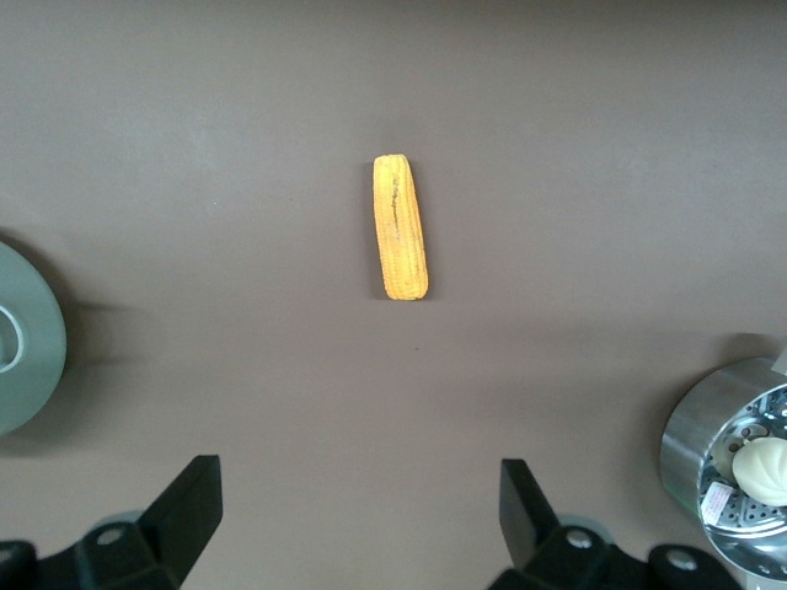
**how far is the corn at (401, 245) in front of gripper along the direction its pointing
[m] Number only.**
0.342

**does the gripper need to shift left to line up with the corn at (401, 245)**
no

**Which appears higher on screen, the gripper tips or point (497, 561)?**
the gripper tips

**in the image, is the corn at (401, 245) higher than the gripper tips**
yes

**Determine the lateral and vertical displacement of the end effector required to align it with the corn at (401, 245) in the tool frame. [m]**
0.019 to the right and 0.074 up

